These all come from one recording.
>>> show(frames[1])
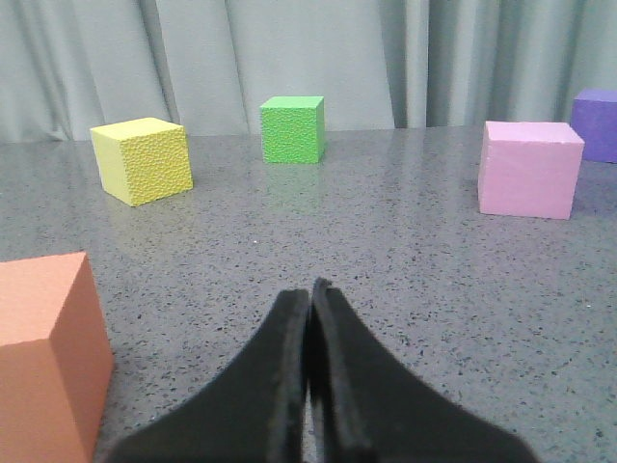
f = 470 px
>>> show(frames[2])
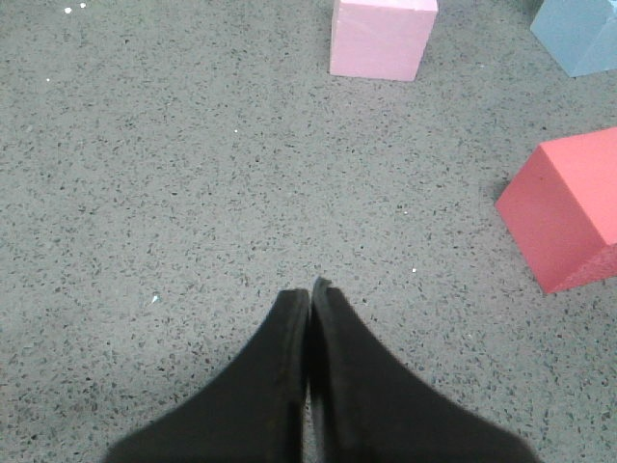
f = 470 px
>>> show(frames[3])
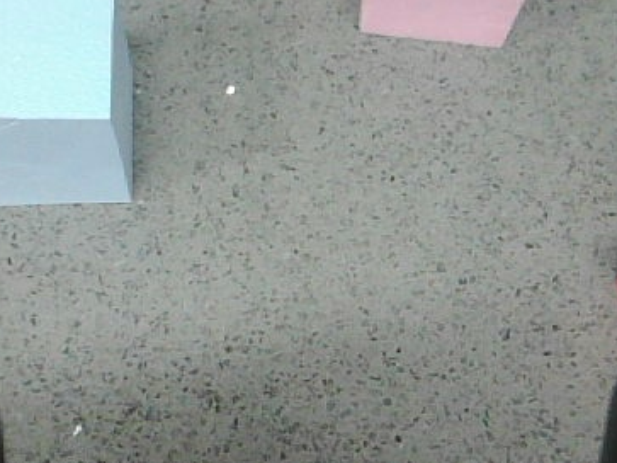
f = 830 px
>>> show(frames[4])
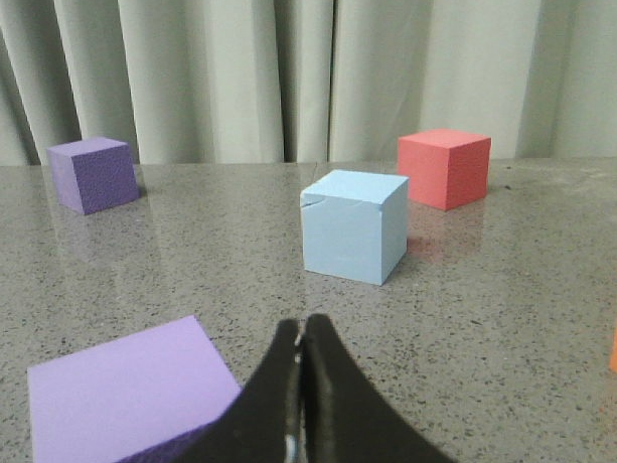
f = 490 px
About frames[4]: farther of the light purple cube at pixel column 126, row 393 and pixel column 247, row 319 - pixel column 247, row 319
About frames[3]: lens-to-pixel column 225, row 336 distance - 30.2 centimeters
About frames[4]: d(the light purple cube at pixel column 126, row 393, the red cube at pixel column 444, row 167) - 35.4 centimeters
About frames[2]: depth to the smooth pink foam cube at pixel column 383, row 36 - 31.7 centimeters
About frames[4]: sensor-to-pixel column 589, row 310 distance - 30.3 centimeters
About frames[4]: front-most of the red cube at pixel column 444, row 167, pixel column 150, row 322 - pixel column 150, row 322
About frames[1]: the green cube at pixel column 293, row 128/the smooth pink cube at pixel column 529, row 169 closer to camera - the smooth pink cube
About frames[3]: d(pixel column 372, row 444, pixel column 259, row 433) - 4.0 centimeters
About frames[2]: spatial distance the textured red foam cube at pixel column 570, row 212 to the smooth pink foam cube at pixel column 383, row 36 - 16.4 centimeters
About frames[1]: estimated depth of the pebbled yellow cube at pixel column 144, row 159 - 40.5 centimeters
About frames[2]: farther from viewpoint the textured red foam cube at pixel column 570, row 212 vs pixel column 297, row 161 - pixel column 297, row 161
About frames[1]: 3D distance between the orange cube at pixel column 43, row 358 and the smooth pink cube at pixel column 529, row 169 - 32.3 centimeters
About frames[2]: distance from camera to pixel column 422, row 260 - 27.2 centimeters
